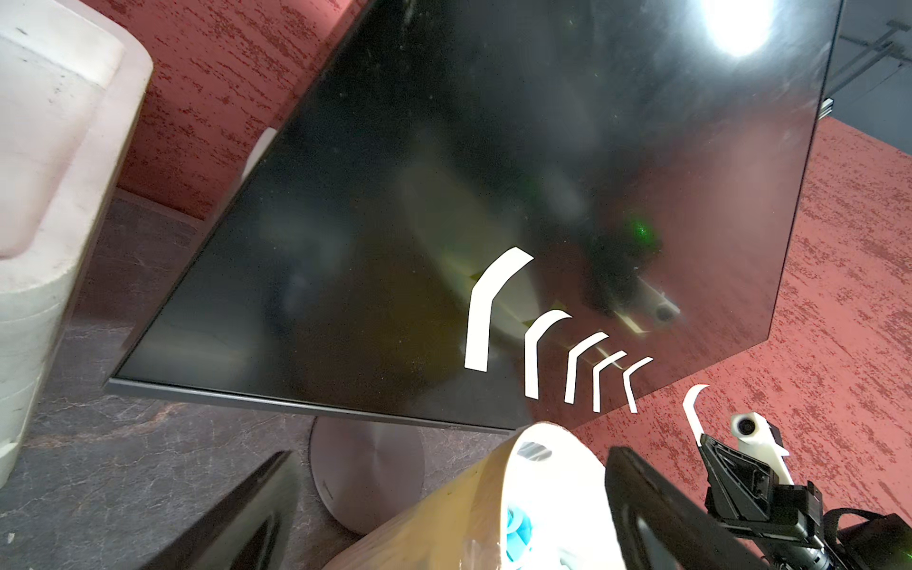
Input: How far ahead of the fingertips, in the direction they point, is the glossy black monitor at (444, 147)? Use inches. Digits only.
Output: 2.7
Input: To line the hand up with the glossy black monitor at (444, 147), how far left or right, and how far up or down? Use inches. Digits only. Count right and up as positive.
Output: -0.1, +3.0
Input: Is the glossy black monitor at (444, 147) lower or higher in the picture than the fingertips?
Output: higher
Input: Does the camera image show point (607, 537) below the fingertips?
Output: yes
